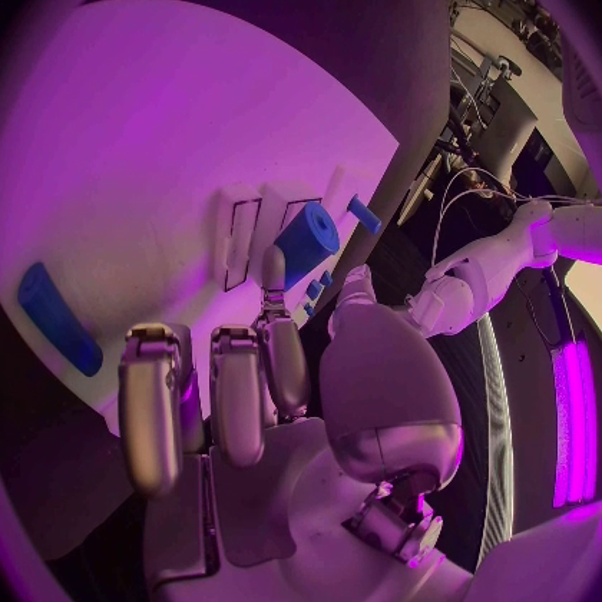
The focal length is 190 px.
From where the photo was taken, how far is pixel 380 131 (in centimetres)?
17.3

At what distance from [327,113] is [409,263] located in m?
2.093

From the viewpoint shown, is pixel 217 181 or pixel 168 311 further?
pixel 168 311

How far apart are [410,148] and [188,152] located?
1.296 feet

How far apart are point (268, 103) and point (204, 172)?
42 millimetres

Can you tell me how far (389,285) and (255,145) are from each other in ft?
5.198

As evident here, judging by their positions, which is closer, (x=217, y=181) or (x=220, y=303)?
(x=217, y=181)

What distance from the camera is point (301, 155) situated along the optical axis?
11.7cm

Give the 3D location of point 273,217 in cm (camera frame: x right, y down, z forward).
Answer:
(-1.7, -4.0, 11.1)

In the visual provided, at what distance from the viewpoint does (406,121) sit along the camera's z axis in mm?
207

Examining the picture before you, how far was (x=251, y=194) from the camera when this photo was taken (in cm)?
9.5

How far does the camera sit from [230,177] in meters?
0.088

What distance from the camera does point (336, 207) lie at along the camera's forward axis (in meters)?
0.195

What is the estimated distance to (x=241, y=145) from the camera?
8.2cm

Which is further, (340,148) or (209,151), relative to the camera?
(340,148)

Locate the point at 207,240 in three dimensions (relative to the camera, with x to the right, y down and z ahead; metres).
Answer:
(-0.053, -0.028, 0.101)

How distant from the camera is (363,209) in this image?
20.6 cm

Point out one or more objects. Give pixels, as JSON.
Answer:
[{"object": "blue cylinder", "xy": [308, 237]}, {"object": "blue bar", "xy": [59, 318]}]
